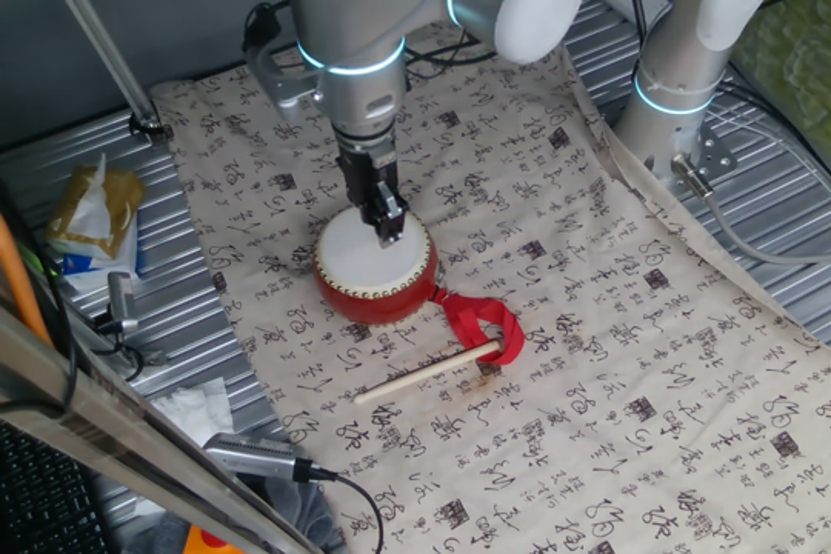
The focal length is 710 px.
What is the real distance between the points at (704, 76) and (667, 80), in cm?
5.2
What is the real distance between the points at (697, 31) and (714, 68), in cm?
8.8
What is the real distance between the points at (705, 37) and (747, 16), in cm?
5.9
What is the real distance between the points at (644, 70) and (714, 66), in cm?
10.6
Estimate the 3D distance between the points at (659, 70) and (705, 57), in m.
0.071
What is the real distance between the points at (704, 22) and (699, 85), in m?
0.128
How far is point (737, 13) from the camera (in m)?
0.911
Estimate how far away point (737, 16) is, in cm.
91.8
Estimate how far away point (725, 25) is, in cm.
92.3
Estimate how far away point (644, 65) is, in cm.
105.9
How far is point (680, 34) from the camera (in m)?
0.962
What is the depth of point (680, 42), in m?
0.970
